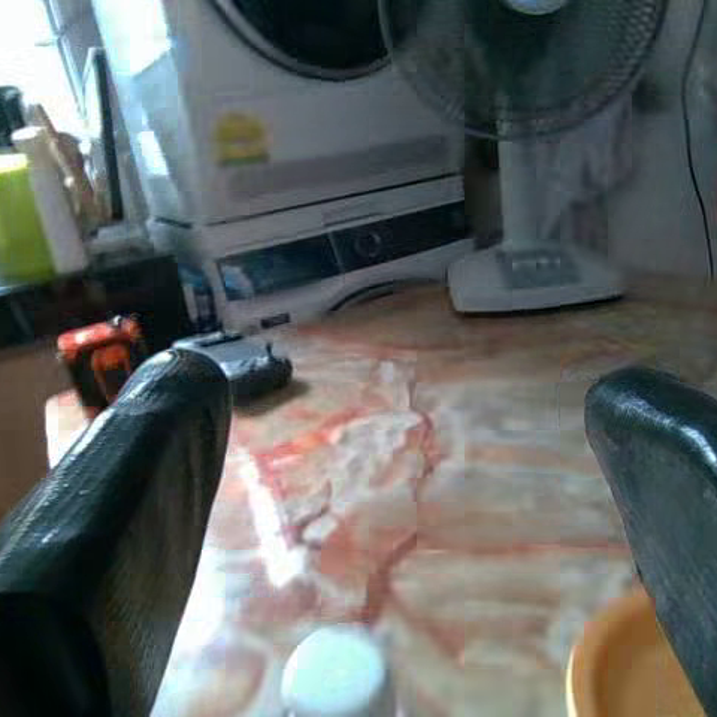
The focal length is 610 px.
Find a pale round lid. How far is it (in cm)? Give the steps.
Location: (336, 672)
Opposite edges: (286, 671), (387, 671)
Size in the image = 387 − 286 = 101 px
Actual size ≈ 2.8 cm
Distance from the camera = focal length × actual size ÷ size in the image = 610 × 2.8 ÷ 101 = 16.9 cm
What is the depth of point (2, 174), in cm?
103.8
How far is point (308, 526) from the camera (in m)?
0.46
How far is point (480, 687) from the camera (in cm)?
30.8
